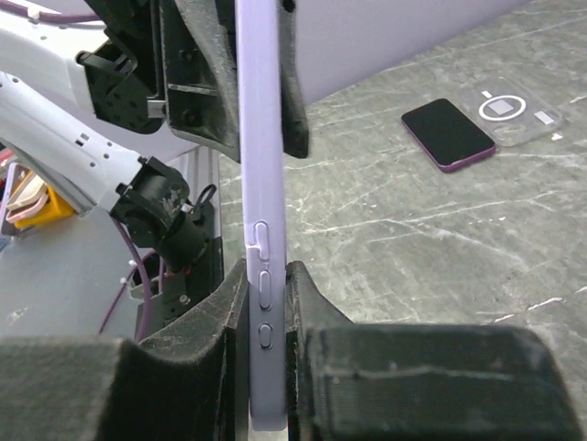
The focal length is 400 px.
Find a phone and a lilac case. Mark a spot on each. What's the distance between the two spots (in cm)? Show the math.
Phone: pixel (454, 141), depth ≈ 50.5 cm
Lilac case: pixel (262, 41), depth ≈ 11.8 cm
Offset across the image ≈ 22.2 cm
Depth offset = 50.5 - 11.8 = 38.7 cm
Straight-line distance = sqrt(offset across the image^2 + depth offset^2) = sqrt(22.2^2 + 38.7^2) = 44.6 cm
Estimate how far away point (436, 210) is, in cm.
45.3
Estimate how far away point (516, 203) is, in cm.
41.7
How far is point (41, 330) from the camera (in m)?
0.591
